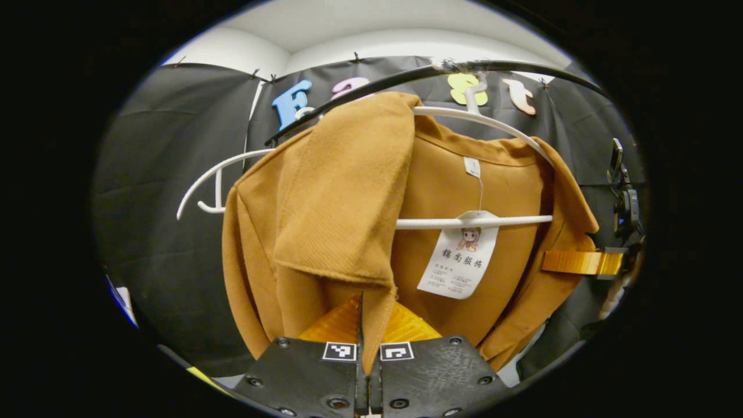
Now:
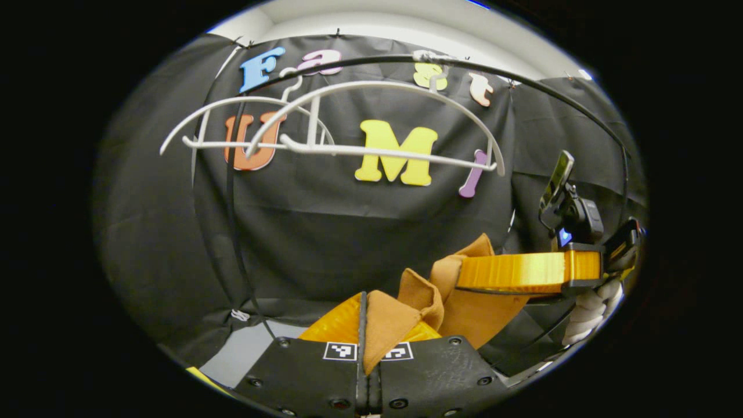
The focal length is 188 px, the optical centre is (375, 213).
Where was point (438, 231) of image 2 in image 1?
hidden
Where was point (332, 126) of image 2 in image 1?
hidden
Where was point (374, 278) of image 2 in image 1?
hidden
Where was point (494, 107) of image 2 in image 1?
[541, 113]
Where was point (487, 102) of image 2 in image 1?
[532, 109]
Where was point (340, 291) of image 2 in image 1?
hidden
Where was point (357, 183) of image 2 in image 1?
hidden
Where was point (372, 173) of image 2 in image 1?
hidden
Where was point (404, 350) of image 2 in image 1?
on the gripper
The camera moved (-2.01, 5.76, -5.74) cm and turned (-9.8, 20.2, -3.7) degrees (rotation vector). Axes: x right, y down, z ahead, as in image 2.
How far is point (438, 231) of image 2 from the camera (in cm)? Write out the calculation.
Match in image 1: hidden, so can't triangulate
Depth ≈ 81.9 cm
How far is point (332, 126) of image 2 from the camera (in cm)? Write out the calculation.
Match in image 1: hidden, so can't triangulate
Depth ≈ 63.1 cm
